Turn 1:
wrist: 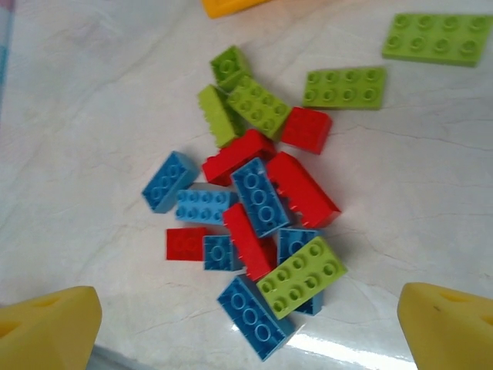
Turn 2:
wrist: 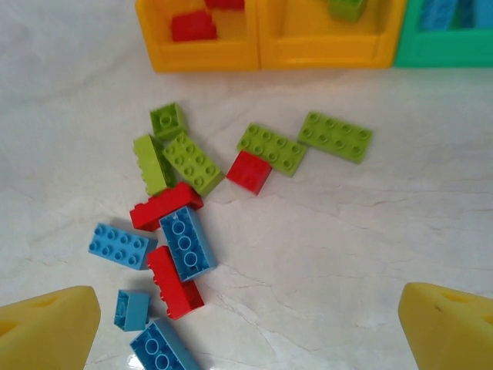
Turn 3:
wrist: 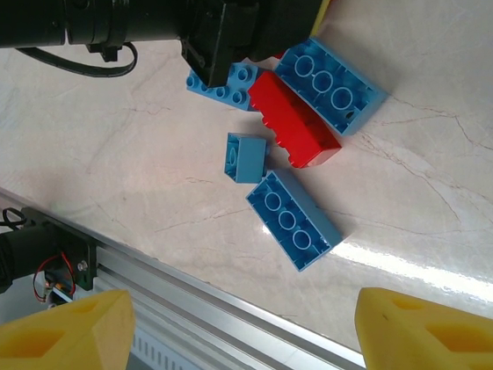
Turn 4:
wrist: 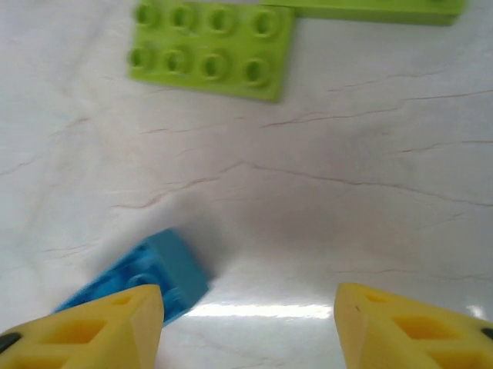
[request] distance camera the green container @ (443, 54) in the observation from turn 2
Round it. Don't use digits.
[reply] Twenty-five centimetres
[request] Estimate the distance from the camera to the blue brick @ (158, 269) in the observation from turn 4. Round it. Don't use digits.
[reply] Twelve centimetres
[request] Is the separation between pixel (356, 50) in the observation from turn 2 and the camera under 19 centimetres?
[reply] No
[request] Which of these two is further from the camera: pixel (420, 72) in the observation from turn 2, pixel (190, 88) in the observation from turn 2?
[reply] Pixel (190, 88) in the observation from turn 2
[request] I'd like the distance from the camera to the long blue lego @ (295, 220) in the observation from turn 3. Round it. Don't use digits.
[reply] Twenty-three centimetres
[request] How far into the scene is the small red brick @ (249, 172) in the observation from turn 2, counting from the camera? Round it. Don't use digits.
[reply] Twenty-nine centimetres
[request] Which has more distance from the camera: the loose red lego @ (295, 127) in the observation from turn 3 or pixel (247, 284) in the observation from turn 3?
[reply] Pixel (247, 284) in the observation from turn 3
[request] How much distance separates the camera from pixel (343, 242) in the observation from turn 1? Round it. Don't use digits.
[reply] Twenty-four centimetres
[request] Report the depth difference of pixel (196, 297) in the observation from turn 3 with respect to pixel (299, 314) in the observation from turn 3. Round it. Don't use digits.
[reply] Seven centimetres
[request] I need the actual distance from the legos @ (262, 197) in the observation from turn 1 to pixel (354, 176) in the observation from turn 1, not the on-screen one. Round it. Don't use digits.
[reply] Eight centimetres
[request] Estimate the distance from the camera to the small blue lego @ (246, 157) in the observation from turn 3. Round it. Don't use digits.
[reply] Twenty-four centimetres
